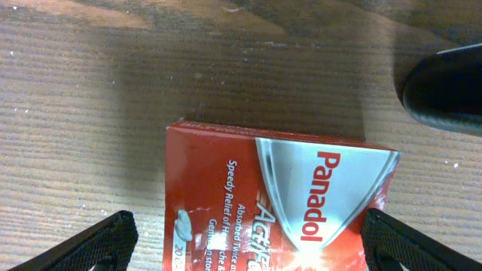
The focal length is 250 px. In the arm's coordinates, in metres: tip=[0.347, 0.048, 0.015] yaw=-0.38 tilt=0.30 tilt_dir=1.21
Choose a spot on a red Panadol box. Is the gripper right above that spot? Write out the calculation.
Red Panadol box: pixel (272, 191)
Going straight down, the gripper lands at: (240, 222)
Error right in the picture: about 0.012 m
Error up in the picture: about 0.013 m
Picture right, in the arm's axes = (cos(yaw), sin(yaw)) = (cos(-0.38), sin(-0.38)) = (0.929, -0.371)
Picture up, in the arm's axes = (-sin(yaw), cos(yaw)) = (0.371, 0.929)
Move = error right * picture right + error up * picture up = 0.012 * (0.929, -0.371) + 0.013 * (0.371, 0.929) = (0.016, 0.008) m
New position = tip + move = (0.347, 0.048) + (0.016, 0.008) = (0.363, 0.056) m
Distance to move = sqrt(0.016^2 + 0.008^2) = 0.018 m
Lined up (within 0.02 m)? 0.018 < 0.02, so yes
